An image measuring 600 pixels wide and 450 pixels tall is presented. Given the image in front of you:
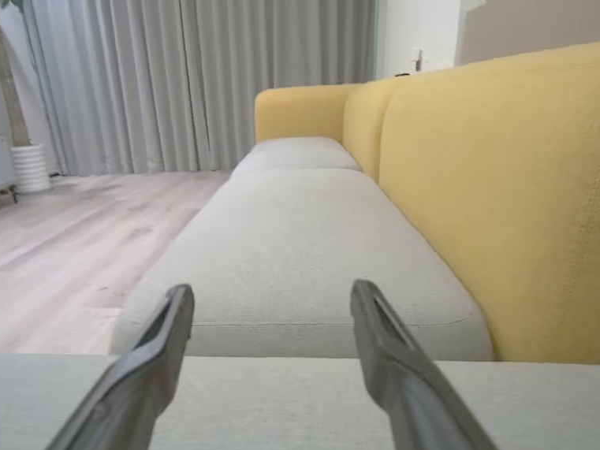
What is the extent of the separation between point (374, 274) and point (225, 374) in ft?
1.057

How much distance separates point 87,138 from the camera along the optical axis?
11.776 feet

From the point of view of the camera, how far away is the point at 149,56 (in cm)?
342.4

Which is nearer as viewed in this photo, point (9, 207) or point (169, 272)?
point (169, 272)

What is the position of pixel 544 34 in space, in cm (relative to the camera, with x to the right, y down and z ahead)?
(62.0, -48.3, 107.6)

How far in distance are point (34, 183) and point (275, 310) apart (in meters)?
3.182

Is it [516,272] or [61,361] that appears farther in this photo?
[516,272]

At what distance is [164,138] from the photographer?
361.6 centimetres

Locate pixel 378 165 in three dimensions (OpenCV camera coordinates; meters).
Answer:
(0.309, -0.229, 1.605)

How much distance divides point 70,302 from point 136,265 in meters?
0.340

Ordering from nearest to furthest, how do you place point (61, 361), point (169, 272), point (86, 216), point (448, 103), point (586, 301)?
point (61, 361)
point (586, 301)
point (169, 272)
point (448, 103)
point (86, 216)

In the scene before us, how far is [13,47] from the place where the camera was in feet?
10.276

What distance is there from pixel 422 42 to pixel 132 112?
2599 mm

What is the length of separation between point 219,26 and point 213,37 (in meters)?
0.100

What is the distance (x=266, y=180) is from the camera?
1.297 m

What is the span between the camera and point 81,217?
7.503 ft

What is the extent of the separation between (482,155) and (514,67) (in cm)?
14.8

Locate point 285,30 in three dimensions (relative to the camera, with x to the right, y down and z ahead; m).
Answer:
(-0.127, -1.619, 3.420)

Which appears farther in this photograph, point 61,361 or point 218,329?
point 218,329

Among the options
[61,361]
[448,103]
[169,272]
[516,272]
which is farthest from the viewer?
[448,103]

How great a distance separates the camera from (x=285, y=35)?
342.9cm

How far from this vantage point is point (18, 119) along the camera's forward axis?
9.616 feet

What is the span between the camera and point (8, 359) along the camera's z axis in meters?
0.396
